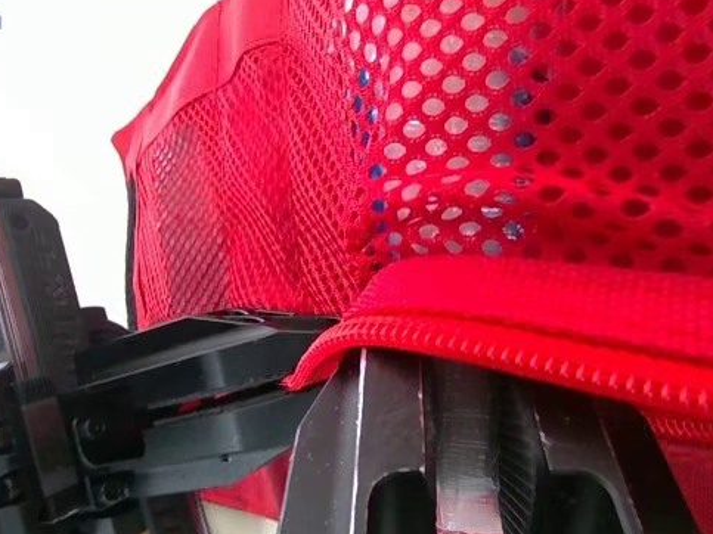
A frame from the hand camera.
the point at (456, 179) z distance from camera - 9 centimetres
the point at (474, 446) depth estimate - 7 centimetres
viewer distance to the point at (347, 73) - 11 centimetres
